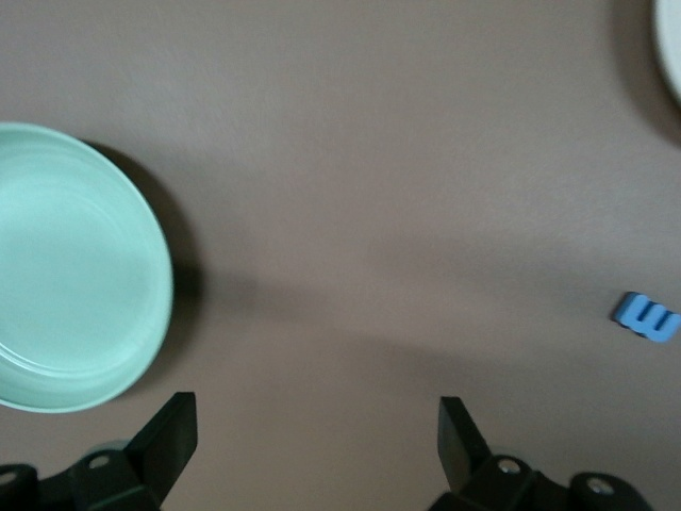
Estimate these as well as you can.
(1) How far ahead of the fingertips is the green plate at column 76, row 267, measured along the gripper's pointing direction?
(A) 0.069 m
(B) 0.193 m
(C) 0.097 m
(D) 0.137 m
Solution: D
(2) Is the green plate at column 76, row 267 found on the right side of the jaws from the camera's view?
(A) Yes
(B) No
Solution: B
(3) How far above or below the gripper's pointing line does the green plate at column 76, row 267 sit in the in-hand camera?
(A) 0.045 m down
(B) 0.045 m up
Solution: B
